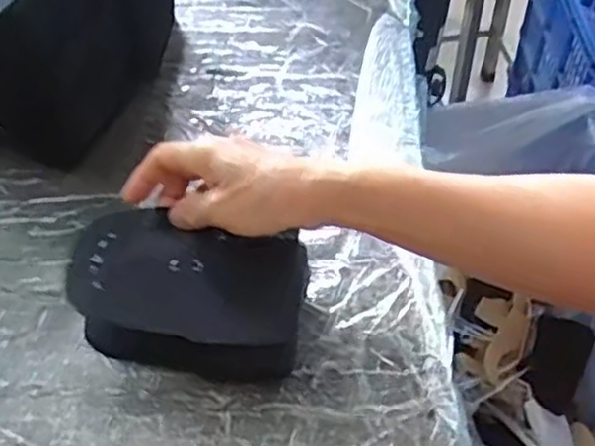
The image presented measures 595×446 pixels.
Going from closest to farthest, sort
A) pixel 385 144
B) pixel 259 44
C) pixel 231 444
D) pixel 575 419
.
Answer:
1. pixel 231 444
2. pixel 385 144
3. pixel 259 44
4. pixel 575 419

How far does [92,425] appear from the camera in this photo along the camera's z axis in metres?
0.46

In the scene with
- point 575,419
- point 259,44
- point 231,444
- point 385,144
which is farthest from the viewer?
point 575,419

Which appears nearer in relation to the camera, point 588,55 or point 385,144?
point 385,144

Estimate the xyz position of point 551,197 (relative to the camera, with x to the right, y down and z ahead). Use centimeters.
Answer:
(13.1, -1.3, 37.1)

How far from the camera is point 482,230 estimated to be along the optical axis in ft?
1.27

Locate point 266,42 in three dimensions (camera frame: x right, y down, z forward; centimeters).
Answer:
(-2.9, -16.9, 68.2)

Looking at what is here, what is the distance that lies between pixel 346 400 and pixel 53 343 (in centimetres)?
20.2

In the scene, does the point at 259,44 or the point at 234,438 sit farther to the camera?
the point at 259,44

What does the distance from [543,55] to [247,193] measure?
2.816 ft

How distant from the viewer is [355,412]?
44.7cm

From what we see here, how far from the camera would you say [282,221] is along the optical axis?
0.43 metres

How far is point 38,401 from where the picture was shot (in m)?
0.47

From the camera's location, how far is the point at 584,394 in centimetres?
87.5

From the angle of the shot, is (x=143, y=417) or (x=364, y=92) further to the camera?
(x=364, y=92)

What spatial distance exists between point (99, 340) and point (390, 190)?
225mm

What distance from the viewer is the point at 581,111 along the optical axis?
0.84m

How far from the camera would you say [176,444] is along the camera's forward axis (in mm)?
443

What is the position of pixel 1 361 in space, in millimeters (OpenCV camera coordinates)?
(-197, 92, 492)

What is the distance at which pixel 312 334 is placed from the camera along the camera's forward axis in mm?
483

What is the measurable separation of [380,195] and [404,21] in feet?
1.09

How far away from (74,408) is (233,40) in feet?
1.23

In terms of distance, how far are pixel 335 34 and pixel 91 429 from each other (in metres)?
0.41
